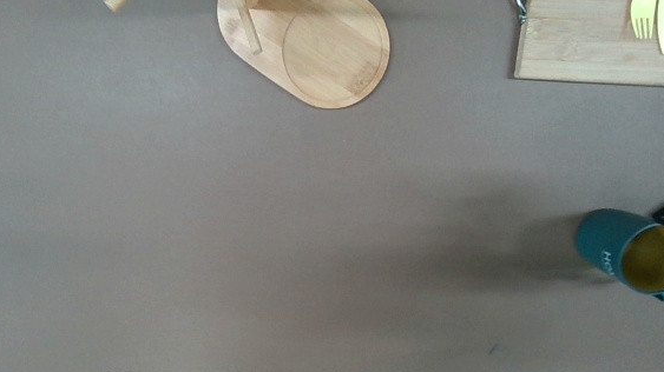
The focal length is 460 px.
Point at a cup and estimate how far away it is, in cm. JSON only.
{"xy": [623, 243], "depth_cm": 49.9}
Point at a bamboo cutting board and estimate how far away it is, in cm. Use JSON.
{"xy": [576, 33], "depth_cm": 52.1}
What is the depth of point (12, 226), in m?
0.64
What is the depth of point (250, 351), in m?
0.66
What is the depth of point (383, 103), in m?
0.57
